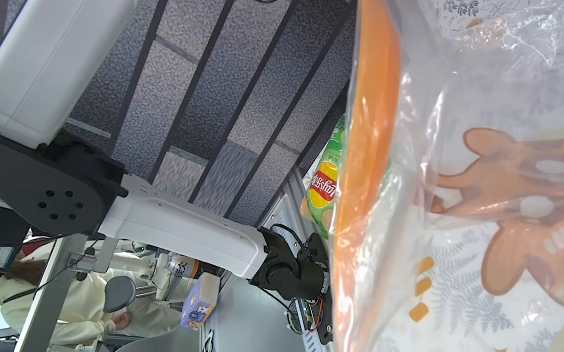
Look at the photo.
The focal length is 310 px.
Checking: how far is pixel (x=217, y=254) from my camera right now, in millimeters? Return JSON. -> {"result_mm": 420}
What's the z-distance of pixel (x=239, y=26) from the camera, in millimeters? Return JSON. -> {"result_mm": 602}
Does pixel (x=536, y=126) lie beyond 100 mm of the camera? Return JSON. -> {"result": true}
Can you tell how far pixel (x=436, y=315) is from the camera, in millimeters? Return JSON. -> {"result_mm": 329}
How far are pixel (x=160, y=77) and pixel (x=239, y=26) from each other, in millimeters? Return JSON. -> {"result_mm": 168}
